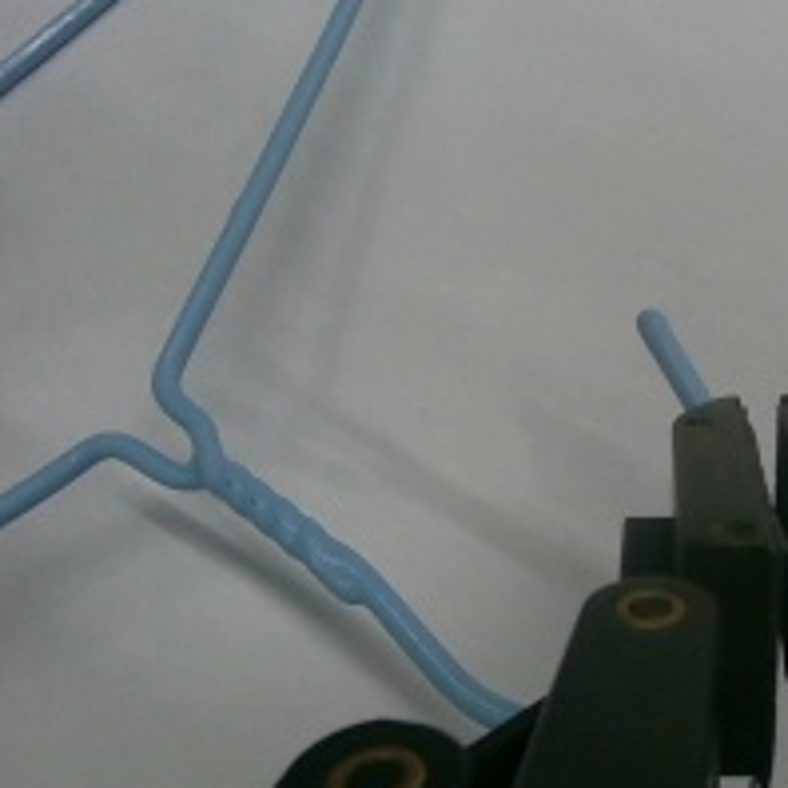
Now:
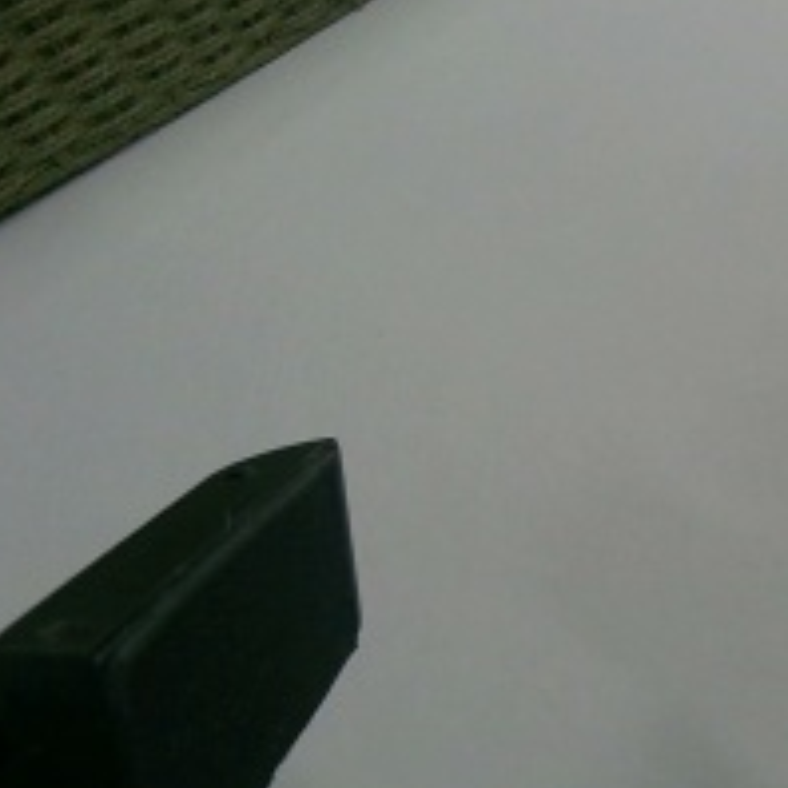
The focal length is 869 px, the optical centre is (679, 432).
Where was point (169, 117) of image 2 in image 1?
out of view
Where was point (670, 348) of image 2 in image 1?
[81, 294]
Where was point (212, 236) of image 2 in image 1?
out of view
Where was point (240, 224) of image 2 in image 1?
out of view
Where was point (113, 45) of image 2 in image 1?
out of view
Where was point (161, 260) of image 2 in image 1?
out of view
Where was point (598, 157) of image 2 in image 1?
out of view
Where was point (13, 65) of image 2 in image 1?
out of view
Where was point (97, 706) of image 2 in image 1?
on the gripper
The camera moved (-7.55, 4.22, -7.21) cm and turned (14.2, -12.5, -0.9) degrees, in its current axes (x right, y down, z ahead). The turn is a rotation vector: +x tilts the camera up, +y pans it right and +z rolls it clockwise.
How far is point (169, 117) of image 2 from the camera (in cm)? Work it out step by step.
In image 1: out of view, so can't triangulate
Depth by eye ≈ 38.3 cm
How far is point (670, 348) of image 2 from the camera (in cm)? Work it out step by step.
In image 1: (81, 294)
Lens distortion: small
Corrected for the turn = (81, 294) rotated by (-14.2, 12.5, 0.9) degrees = (332, 508)
Shift in x = 332 − 670 = -338 px
Pixels from centre = 332 − 679 = -347 px
Depth = (focal length × move right − pixels from centre × move ahead) / shift = (869 × (-7.55) − (-347) × (-7.21)) / (-338) = (-6560.95 − 2501.87) / (-338) = -9062.82 / (-338) = 26.8 cm
